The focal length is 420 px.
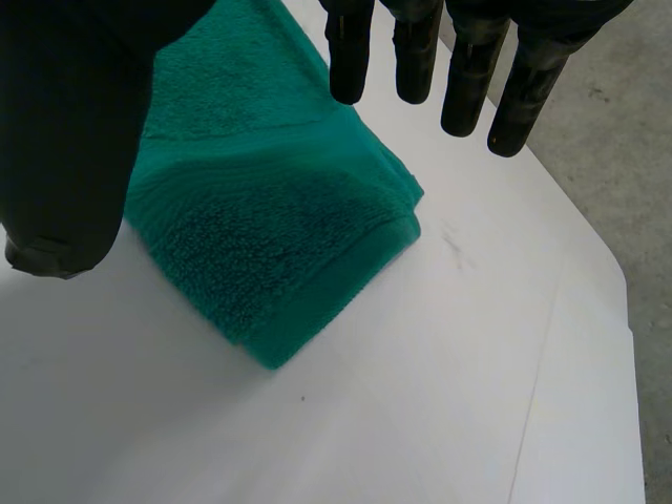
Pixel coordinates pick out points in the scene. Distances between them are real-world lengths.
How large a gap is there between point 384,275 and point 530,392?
5.44 inches

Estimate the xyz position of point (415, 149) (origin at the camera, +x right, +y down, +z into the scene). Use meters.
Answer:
(0.072, -0.086, 0.360)

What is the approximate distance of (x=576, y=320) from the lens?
1.292 feet

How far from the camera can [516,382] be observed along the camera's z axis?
278mm

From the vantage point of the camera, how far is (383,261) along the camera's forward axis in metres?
0.252

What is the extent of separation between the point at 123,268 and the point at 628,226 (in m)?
0.667

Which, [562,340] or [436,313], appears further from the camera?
[562,340]

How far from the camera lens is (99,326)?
147 millimetres

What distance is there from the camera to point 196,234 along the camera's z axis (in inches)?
7.36

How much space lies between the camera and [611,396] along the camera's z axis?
35.6cm

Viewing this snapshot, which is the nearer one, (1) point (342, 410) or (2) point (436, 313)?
(1) point (342, 410)

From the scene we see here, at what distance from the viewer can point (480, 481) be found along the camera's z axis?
0.215 m

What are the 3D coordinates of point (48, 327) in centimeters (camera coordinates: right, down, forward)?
(-9.6, 2.7, 13.8)

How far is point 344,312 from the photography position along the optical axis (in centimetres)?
21.8

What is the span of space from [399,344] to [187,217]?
13.0 cm

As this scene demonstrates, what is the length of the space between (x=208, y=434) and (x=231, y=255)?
0.077 meters

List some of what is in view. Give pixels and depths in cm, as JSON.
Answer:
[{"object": "towel", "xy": [274, 242], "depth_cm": 20.8}]

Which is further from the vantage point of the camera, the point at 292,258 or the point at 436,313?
the point at 436,313
